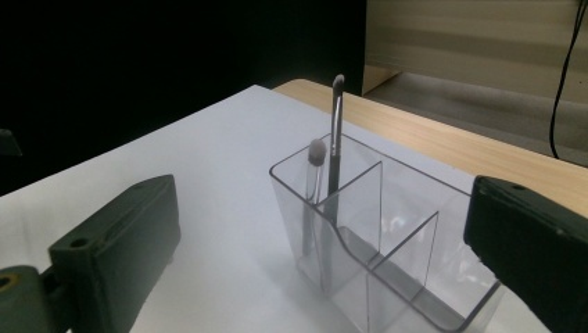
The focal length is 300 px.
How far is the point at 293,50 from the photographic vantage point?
3.366ft

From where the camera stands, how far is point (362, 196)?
190 mm

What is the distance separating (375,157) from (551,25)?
1240 millimetres

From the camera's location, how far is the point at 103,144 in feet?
2.424

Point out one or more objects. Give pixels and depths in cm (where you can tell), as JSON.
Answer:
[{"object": "brushes", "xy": [334, 131], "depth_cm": 20.5}, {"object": "organizer", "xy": [408, 229]}]

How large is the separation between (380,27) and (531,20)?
0.616 m

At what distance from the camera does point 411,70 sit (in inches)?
57.75

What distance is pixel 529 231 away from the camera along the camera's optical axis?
6.0 cm

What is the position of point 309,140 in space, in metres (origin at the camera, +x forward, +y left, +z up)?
(0.393, -0.021, 0.032)

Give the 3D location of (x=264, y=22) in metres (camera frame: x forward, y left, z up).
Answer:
(0.906, 0.088, 0.430)

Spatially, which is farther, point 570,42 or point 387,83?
point 387,83

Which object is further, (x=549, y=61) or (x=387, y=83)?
(x=387, y=83)

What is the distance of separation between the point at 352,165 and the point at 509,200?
0.473 ft

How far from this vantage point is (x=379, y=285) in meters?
0.140

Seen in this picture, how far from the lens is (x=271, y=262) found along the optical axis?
25.6cm

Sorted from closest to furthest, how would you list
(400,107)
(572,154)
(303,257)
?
(303,257), (572,154), (400,107)

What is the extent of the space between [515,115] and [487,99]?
0.200 m

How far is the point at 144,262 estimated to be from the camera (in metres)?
0.071
